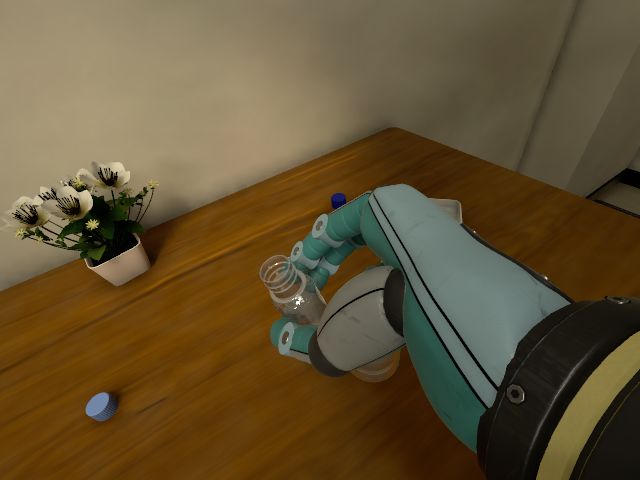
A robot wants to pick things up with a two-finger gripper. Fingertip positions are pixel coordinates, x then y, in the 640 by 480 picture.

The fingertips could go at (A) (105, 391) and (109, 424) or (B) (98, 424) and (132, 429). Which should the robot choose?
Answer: A

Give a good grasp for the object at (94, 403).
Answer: [[86, 431], [122, 387]]

